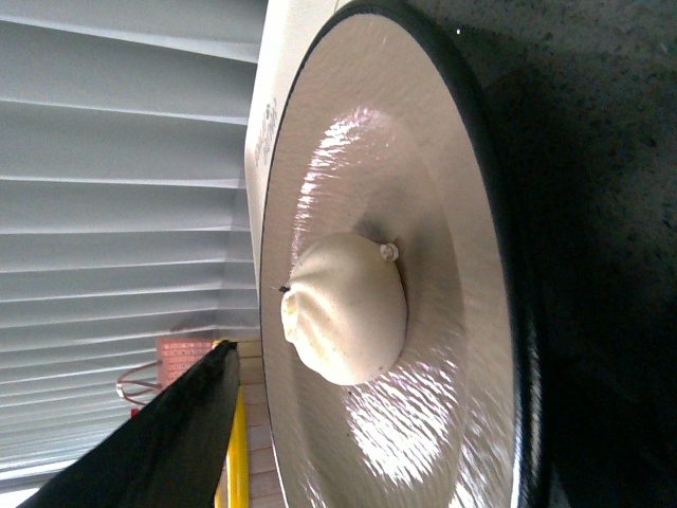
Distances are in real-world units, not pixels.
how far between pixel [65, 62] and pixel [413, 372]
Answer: The direct distance between pixel [65, 62] and pixel [413, 372] works out to 60.2 cm.
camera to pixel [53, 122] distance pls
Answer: From where the picture was taken, pixel [53, 122] is about 61.8 cm away.
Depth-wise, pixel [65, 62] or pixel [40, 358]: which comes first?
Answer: Looking at pixel [65, 62] and pixel [40, 358], the camera sits closer to pixel [65, 62].
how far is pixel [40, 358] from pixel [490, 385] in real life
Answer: Taking depth into account, pixel [490, 385] and pixel [40, 358] are 154.4 cm apart.
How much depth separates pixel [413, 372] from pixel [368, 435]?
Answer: Relative to the camera, pixel [368, 435] is deeper than pixel [413, 372] by 3.3 cm.
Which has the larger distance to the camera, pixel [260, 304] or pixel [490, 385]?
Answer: Between pixel [260, 304] and pixel [490, 385], the more distant from the lens is pixel [260, 304].
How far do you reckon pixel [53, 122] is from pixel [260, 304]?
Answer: Pixel [260, 304] lies at a distance from pixel [53, 122] of about 56.0 cm.
